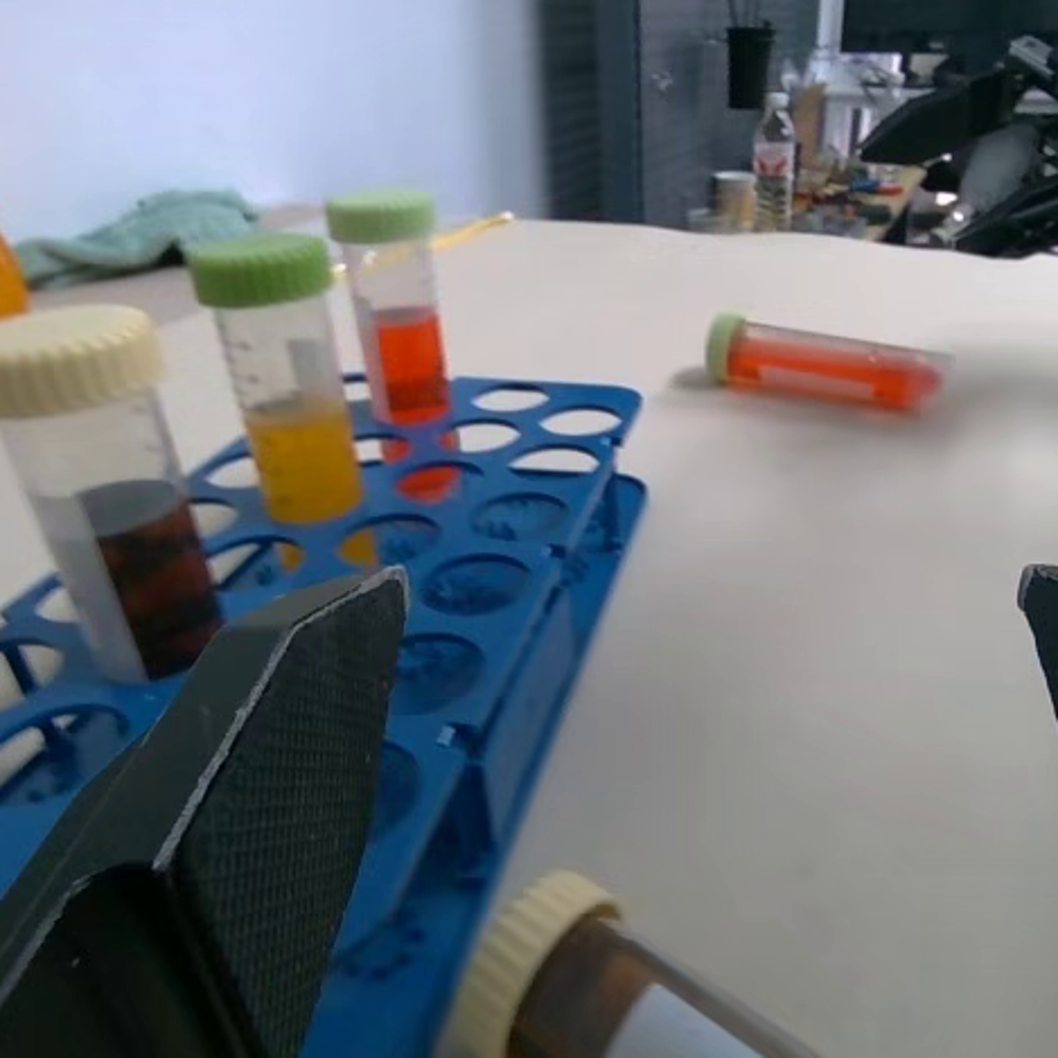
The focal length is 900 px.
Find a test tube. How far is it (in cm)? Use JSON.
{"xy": [62, 380], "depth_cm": 16.5}
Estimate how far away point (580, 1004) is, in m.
0.143
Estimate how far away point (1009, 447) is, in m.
0.379
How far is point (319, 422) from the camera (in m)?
0.247
